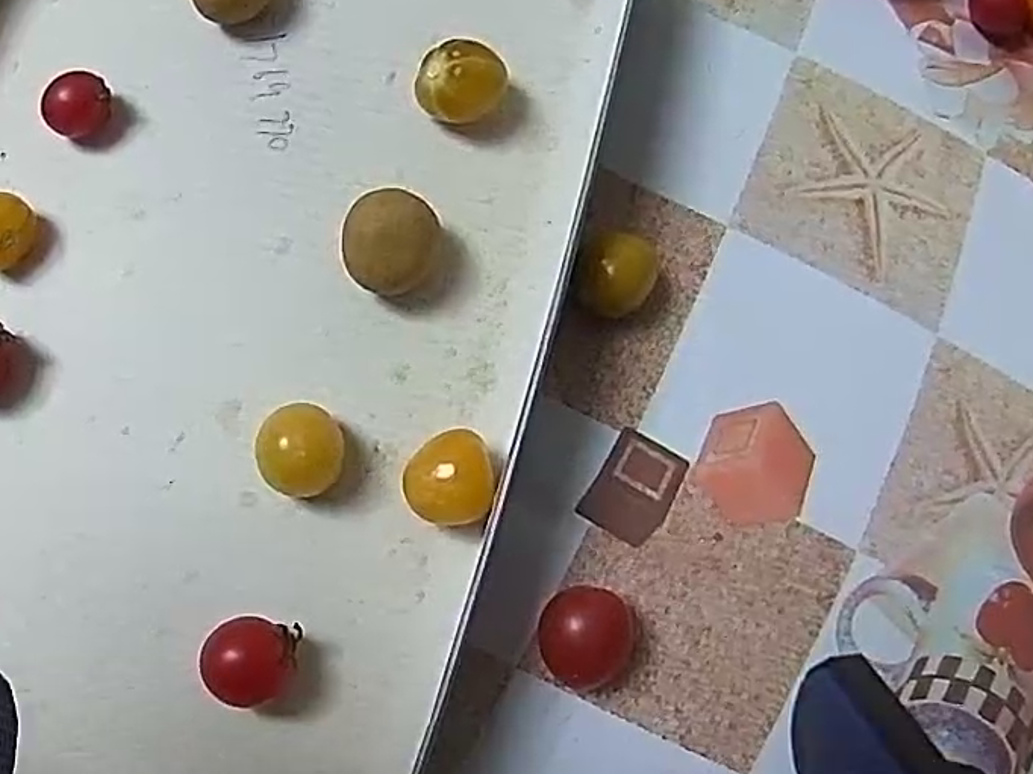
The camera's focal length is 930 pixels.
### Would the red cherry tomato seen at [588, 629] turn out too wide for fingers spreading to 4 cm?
No.

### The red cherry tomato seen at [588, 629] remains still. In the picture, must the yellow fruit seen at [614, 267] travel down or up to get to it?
Down.

